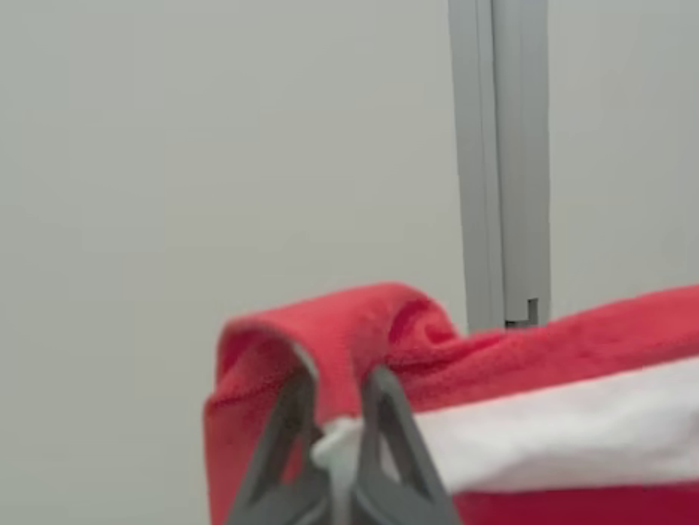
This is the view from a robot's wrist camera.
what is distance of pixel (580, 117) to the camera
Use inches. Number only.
18.7
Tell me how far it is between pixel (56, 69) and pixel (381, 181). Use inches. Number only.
7.3
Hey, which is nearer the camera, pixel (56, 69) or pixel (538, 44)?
pixel (56, 69)
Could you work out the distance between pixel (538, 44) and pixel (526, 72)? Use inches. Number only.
0.7
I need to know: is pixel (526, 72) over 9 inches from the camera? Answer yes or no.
yes
